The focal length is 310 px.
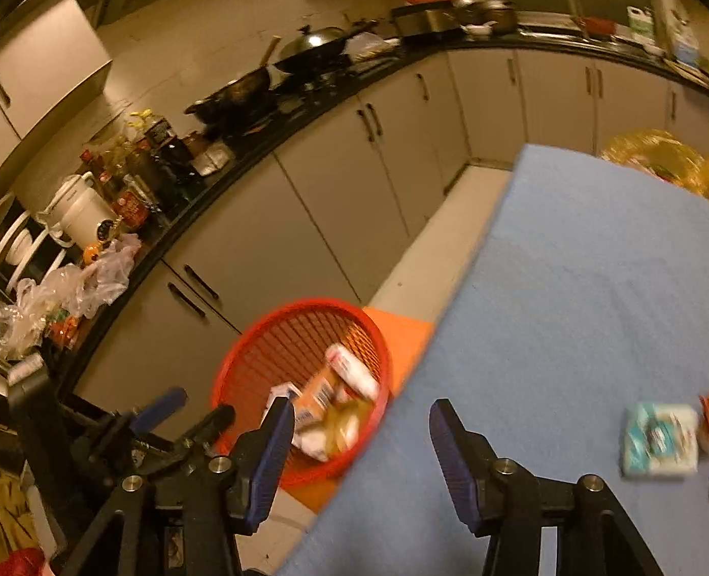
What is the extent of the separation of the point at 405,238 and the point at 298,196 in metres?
0.631

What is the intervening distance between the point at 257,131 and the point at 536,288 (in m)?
0.839

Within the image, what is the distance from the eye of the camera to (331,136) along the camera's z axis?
0.871 metres

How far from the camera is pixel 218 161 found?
0.686 m

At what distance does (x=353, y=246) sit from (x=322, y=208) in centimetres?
21.5

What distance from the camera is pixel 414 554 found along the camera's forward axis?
0.515 feet

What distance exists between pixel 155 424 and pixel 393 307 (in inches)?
42.57

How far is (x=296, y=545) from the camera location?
18.7cm

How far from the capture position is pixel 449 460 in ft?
0.280

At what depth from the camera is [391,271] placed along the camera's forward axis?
1330 mm

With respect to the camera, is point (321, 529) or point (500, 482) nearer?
point (500, 482)

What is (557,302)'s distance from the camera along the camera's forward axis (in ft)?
0.806

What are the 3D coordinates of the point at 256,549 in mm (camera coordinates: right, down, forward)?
(-349, 885, 747)

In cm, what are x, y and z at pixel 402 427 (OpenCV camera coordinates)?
(3.8, 11.0, 22.7)

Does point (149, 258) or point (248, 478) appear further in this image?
point (149, 258)

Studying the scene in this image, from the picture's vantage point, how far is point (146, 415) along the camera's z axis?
0.187 m

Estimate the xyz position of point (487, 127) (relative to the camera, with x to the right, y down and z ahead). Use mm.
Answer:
(698, -880, 1398)

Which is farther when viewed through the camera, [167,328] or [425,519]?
[167,328]

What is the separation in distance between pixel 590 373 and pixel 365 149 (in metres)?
0.980

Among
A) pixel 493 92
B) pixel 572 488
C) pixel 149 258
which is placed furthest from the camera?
pixel 493 92

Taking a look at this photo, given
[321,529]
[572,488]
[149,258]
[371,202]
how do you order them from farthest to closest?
[371,202] > [149,258] > [321,529] > [572,488]

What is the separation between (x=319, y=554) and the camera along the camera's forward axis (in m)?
0.175

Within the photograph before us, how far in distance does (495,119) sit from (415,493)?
1692 millimetres
